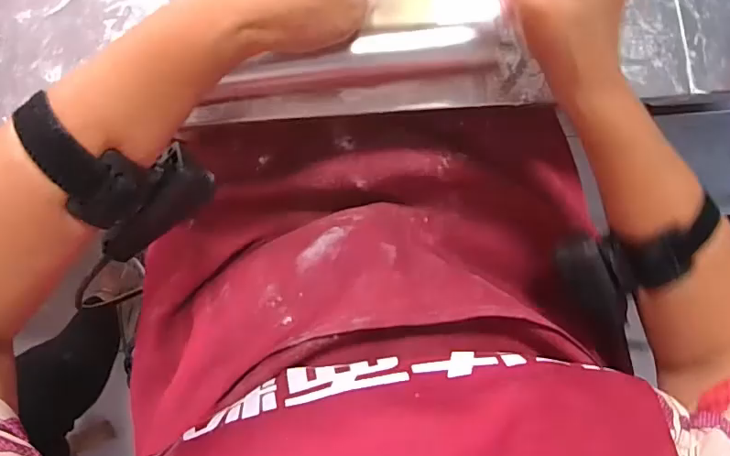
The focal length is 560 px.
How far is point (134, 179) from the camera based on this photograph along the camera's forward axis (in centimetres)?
23.9

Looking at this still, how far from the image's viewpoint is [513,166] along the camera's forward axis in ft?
1.380

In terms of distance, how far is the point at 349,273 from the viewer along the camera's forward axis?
1.137 feet

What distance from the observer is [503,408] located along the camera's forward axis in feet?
0.766

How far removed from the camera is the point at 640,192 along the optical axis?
0.974ft

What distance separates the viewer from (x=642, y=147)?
0.968 ft

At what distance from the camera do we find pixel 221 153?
0.412 m

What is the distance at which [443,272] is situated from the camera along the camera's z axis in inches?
13.65

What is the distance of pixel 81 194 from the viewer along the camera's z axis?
0.727ft
